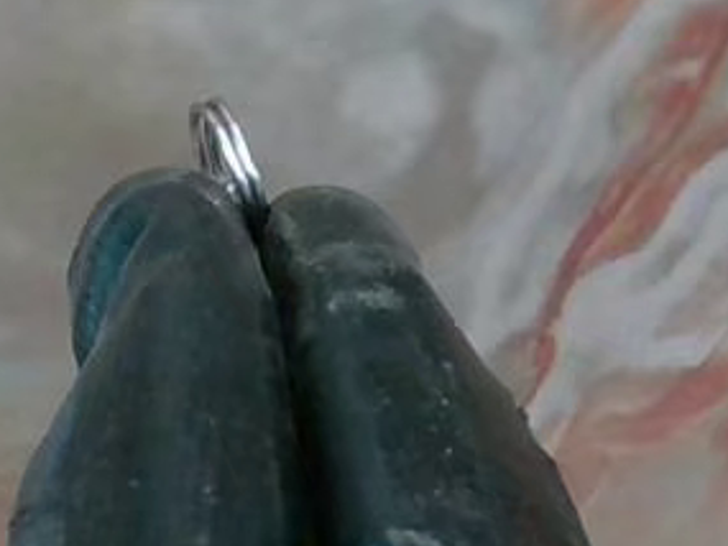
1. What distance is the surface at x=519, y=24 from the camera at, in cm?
about 23 cm
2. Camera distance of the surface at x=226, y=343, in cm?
about 7 cm
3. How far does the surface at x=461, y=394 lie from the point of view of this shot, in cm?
about 7 cm
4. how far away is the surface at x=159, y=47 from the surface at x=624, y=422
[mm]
about 205 mm
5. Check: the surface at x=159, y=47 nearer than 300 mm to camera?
yep
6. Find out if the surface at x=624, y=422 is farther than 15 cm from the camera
yep
